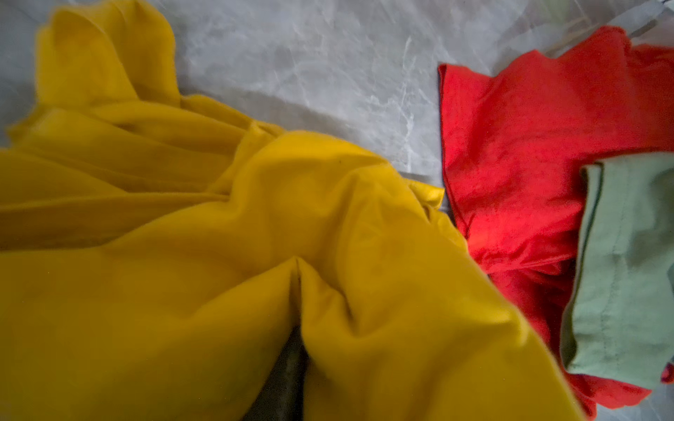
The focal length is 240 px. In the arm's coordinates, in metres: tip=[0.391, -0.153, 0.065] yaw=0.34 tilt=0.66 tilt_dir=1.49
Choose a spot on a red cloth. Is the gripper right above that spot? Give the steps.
Red cloth: pixel (534, 121)
Where the gripper would land: (305, 306)
Gap right in the picture ≈ 0.162 m
Gap up in the picture ≈ 0.119 m
Picture right, in the arm's axes = (cos(yaw), sin(yaw)) = (cos(0.34), sin(0.34)) = (0.943, 0.333)
Picture up, in the arm's axes = (-sin(yaw), cos(yaw)) = (-0.333, 0.943)
Move = gap right × picture right + gap up × picture up = 0.162 × (0.943, 0.333) + 0.119 × (-0.333, 0.943) = (0.113, 0.166) m
Goal = tip + move = (0.391, -0.153) + (0.113, 0.166) = (0.504, 0.013) m
Length of the move = √(0.113² + 0.166²) = 0.201 m
Lined up (within 0.02 m)? 0.201 ≥ 0.02, so no
